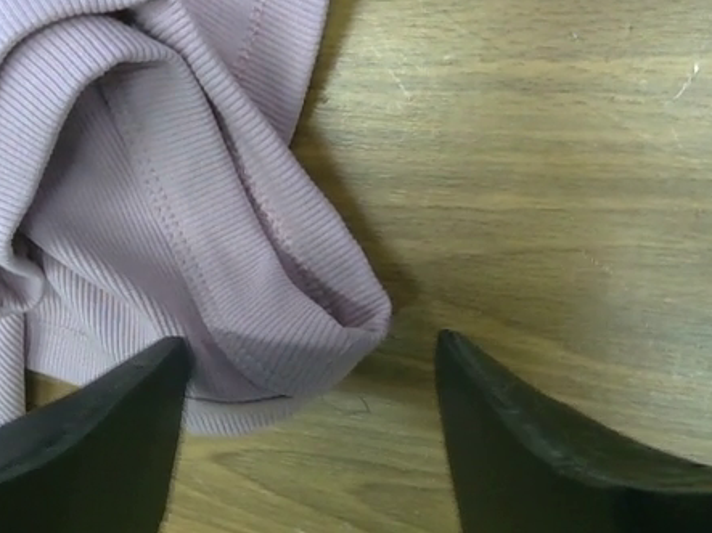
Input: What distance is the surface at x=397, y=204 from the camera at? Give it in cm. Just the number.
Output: 16.2
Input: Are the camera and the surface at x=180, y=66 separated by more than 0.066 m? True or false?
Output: True
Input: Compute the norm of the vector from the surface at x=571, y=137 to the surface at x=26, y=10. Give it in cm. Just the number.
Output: 12.0
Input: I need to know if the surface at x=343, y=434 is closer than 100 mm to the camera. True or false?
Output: False
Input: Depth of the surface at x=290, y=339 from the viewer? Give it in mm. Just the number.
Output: 149
